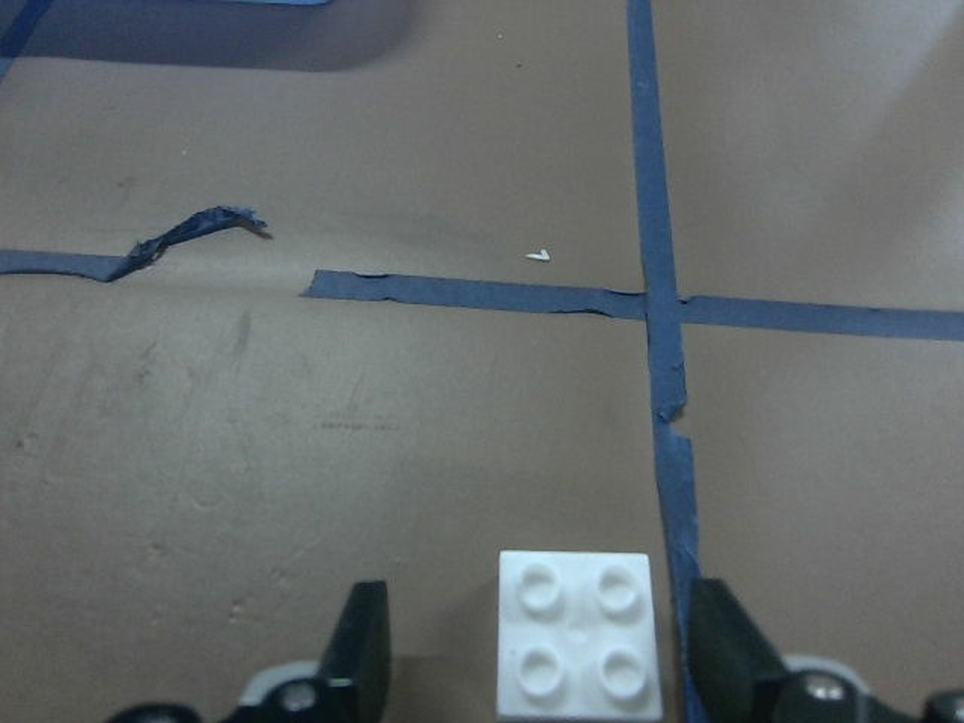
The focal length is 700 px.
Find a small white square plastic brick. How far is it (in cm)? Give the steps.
Pixel: (577, 628)
Edge pixels: (499, 637), (654, 637)
Apparent size = 654 - 499 = 155 px
Real size ≈ 3.1 cm
Distance from the camera = focal length · real size / apparent size = 700 · 3.1 / 155 = 14.0 cm
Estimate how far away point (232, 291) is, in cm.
20.8
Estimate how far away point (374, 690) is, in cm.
13.4
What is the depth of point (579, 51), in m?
0.267
